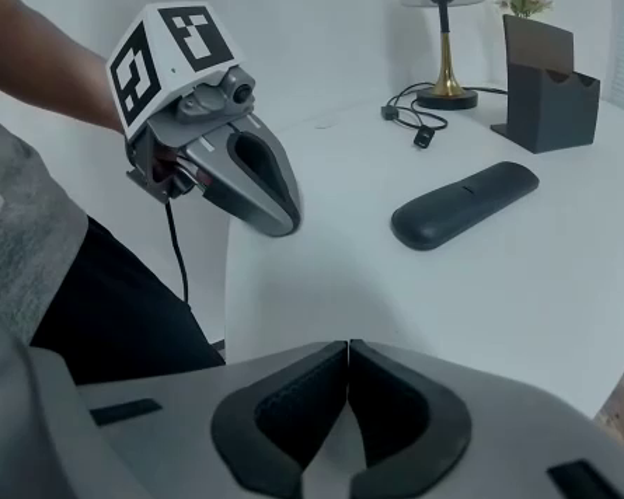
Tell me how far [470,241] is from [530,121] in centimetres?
20.3

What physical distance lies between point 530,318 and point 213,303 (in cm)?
102.0

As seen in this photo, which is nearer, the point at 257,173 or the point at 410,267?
the point at 410,267

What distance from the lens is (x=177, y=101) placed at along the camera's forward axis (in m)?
0.123

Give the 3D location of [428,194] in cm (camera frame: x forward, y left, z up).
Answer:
(14.8, -9.2, 4.4)

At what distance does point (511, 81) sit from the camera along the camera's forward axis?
0.141m

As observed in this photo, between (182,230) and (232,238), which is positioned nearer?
(232,238)

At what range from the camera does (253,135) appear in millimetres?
175

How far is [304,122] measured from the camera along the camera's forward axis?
0.458 meters

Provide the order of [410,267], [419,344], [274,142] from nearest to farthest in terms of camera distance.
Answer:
1. [419,344]
2. [410,267]
3. [274,142]

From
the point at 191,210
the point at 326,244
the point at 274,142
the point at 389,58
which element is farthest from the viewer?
the point at 191,210

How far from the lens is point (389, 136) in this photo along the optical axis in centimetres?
27.5

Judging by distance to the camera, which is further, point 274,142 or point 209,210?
point 209,210

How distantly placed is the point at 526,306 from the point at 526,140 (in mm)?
231

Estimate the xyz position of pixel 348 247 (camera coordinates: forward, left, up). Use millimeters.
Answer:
(160, -28, 1)

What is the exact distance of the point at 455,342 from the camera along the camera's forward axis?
9.1 centimetres

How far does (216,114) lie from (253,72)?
14.43 inches

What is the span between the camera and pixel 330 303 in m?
0.134

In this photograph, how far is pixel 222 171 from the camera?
14.6 cm

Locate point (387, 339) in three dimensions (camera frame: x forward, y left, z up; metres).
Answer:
(0.106, -0.040, -0.050)

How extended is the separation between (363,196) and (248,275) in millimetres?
126

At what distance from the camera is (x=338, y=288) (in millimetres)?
139

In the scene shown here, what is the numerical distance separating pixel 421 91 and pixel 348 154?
284 mm
